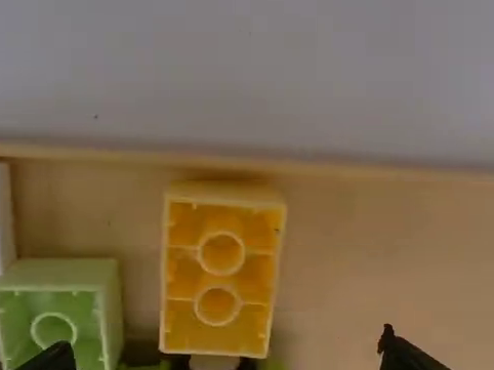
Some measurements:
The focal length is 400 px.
To reach the yellow block at pixel column 223, row 227, the wooden tray at pixel column 436, row 253 would have to move horizontally in the image, toward the left.
To place the yellow block at pixel column 223, row 227 at the pale green block at pixel column 48, row 299, the robot would have to move it horizontally to the left in the image.
For the yellow block at pixel column 223, row 227 versus the pale green block at pixel column 48, row 299 in the camera frame, the vertical direction is up.
